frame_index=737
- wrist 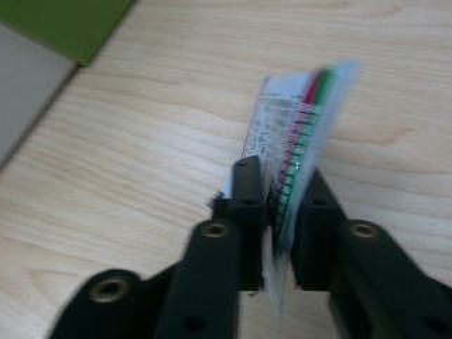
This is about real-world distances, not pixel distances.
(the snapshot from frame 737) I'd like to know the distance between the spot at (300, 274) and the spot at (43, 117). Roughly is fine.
About 19 centimeters.

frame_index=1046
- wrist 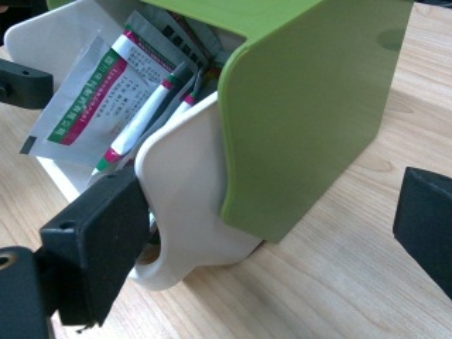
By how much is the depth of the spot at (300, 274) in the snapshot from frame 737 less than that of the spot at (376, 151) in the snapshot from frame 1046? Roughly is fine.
14 centimeters.

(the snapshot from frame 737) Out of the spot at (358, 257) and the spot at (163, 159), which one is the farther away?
The spot at (163, 159).

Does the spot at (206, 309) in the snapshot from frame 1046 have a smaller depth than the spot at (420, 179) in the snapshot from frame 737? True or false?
False.

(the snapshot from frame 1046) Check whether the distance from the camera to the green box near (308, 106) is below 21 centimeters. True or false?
True.

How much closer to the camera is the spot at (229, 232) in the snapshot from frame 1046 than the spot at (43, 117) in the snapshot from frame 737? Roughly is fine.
5 centimeters.

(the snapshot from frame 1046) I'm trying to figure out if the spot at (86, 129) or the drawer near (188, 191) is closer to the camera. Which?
The drawer near (188, 191).

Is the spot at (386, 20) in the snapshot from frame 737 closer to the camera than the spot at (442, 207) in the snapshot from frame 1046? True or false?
False.

